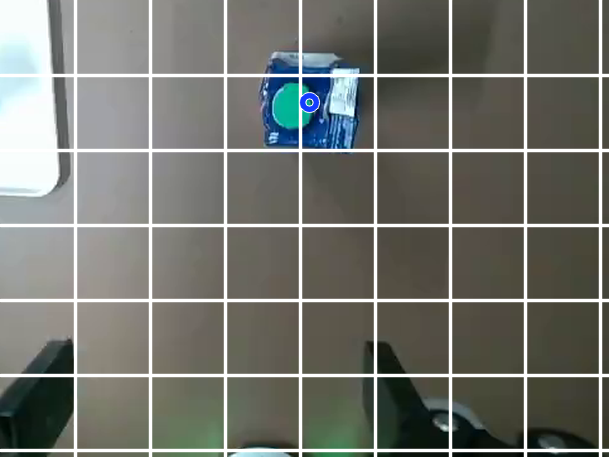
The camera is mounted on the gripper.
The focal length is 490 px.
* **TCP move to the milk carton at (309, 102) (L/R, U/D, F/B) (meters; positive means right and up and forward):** [0.054, 0.085, 0.237]
